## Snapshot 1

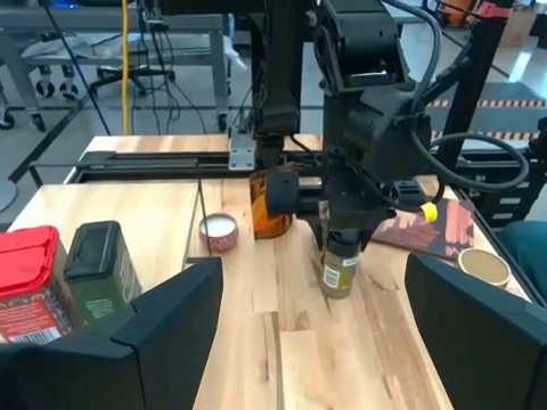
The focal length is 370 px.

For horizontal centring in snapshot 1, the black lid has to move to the right.
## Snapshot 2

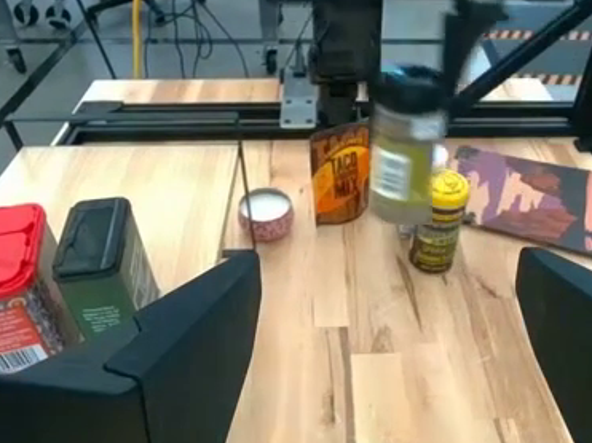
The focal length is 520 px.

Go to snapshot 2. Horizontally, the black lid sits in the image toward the left.
